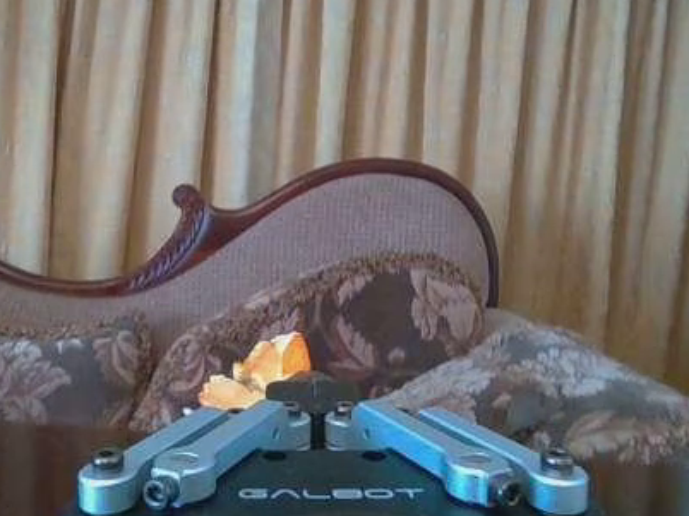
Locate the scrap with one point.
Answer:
(261, 366)

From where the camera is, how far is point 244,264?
5.394 feet

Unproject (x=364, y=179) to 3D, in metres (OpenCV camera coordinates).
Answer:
(0.047, -0.200, 1.705)

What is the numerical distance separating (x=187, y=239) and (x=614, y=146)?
1486 millimetres

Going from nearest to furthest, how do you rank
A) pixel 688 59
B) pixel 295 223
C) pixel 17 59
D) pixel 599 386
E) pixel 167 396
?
1. pixel 599 386
2. pixel 167 396
3. pixel 295 223
4. pixel 17 59
5. pixel 688 59

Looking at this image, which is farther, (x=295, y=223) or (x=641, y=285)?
(x=641, y=285)

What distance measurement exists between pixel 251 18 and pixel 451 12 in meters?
0.670

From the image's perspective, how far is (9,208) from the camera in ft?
6.859

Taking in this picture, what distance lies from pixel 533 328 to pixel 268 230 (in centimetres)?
65.9

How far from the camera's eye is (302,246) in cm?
164.1

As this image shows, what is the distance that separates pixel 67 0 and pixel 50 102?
0.328 m

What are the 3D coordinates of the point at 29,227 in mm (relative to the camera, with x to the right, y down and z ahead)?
(-1009, -98, 2062)

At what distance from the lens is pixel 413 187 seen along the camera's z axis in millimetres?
1710

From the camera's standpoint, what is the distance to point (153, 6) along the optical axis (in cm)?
208.1

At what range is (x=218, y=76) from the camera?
2.136 m

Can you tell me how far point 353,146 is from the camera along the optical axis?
2.264m

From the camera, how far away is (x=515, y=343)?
1.438 meters

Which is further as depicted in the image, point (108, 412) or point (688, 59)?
point (688, 59)
